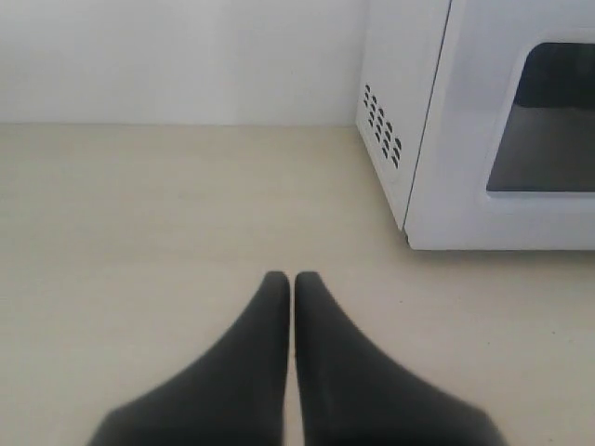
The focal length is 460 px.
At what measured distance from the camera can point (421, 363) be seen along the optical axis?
340 mm

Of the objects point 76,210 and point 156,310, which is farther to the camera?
point 76,210

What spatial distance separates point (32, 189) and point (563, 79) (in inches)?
21.12

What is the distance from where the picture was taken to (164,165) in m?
0.584

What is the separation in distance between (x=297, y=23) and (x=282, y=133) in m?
0.155

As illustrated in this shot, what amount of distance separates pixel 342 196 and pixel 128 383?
0.307 meters

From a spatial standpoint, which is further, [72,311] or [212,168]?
[212,168]

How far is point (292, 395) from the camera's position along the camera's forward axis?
9.8 cm

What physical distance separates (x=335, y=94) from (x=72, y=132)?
38.1 cm

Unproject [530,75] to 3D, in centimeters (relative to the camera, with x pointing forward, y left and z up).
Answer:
(33.9, -17.2, 9.3)

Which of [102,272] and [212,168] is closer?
[102,272]

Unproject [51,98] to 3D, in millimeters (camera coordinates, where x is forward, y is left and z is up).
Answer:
(639, 338, 144)

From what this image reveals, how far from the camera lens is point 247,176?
56.9cm

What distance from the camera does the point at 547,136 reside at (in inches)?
14.93

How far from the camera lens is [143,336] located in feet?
1.152

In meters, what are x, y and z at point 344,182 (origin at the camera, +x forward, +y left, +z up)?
(0.564, -0.060, 0.024)

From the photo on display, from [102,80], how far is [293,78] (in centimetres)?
26.2

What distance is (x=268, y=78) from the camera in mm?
649

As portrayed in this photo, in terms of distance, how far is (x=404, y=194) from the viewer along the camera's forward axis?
0.434 meters

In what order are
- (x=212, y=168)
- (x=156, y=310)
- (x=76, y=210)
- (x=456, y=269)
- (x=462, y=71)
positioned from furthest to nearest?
1. (x=212, y=168)
2. (x=76, y=210)
3. (x=456, y=269)
4. (x=156, y=310)
5. (x=462, y=71)

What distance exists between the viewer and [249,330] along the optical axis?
8.4cm

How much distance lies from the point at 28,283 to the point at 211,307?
0.527 feet

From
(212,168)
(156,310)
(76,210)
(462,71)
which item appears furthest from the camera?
(212,168)
